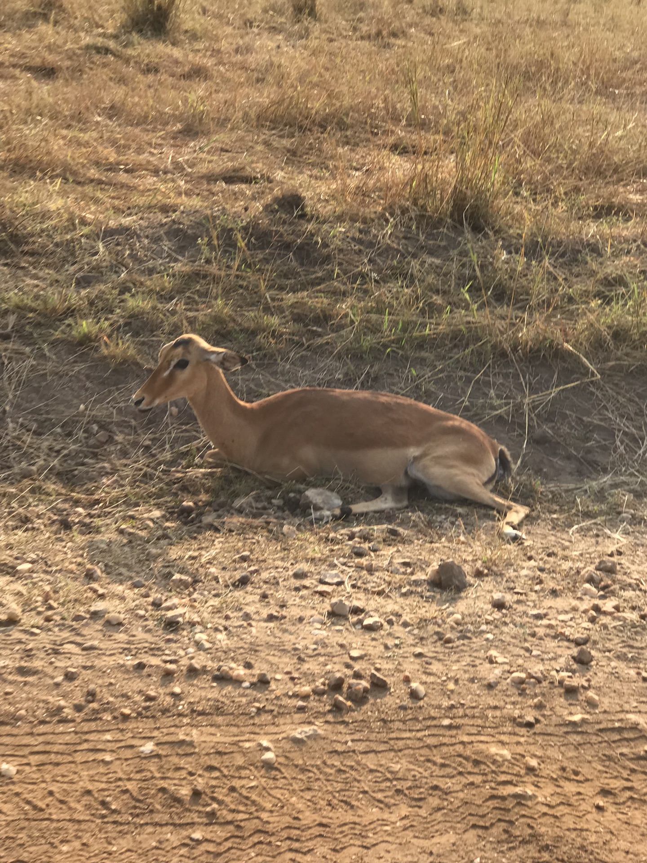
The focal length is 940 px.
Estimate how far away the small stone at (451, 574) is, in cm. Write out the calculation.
Endpoints: (438, 575), (466, 575)
True span: about 11.8 cm
Apparent span = 466 - 438 = 28 px
Distance = focal length * true span / apparent span = 940 * 11.8 / 28 = 396.1 cm
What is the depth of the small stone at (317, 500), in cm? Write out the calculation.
Endpoints: (299, 500), (341, 500)
True span: about 21.9 cm
Apparent span = 341 - 299 = 42 px
Distance = focal length * true span / apparent span = 940 * 21.9 / 42 = 490.1 cm
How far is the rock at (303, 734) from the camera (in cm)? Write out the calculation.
Endpoints: (290, 740), (317, 727)
True span: about 9.9 cm
Apparent span = sqrt((317 - 290)^2 + (740 - 727)^2) = 30 px
Distance = focal length * true span / apparent span = 940 * 9.9 / 30 = 310.2 cm
